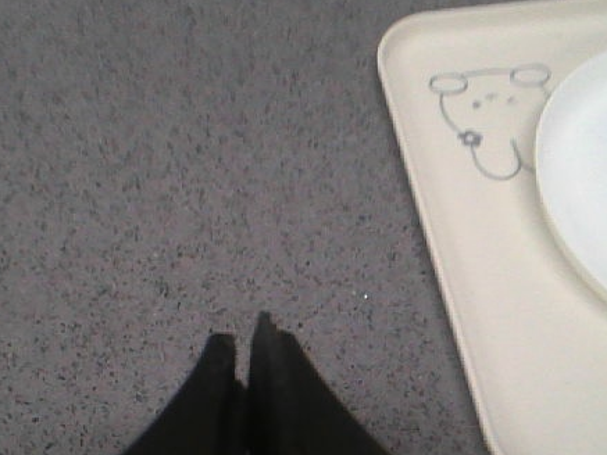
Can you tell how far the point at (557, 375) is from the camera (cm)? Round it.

~31 centimeters.

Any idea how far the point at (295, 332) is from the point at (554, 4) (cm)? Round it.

~26 centimeters.

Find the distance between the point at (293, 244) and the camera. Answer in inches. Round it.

~13 inches.

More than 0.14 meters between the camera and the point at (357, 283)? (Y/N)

Y.

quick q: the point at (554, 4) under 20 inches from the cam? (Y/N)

Y.

